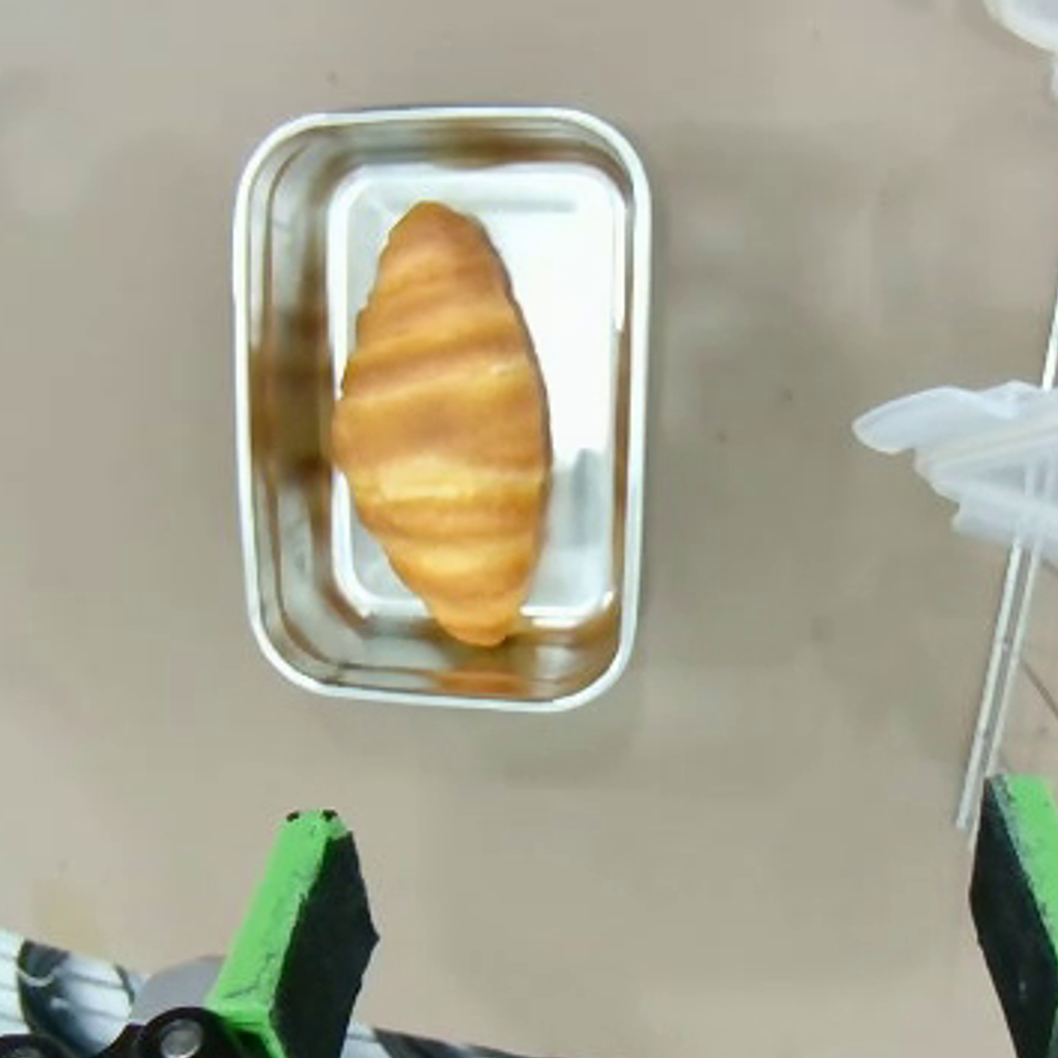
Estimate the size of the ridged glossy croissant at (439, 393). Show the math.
Real size ≈ 13.8 cm
Opposite edges: (439, 207), (439, 626)
Size in the image = 626 − 207 = 419 px
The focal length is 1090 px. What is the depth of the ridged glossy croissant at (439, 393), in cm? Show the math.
Distance from the camera = focal length × real size / size in the image = 1090 × 13.8 / 419 = 35.9 cm
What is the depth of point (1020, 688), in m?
0.386
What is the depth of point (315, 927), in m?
0.115
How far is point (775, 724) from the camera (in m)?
0.397
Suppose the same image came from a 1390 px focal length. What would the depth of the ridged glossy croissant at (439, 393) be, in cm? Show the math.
Distance from the camera = focal length × real size / size in the image = 1390 × 13.8 / 419 = 45.8 cm
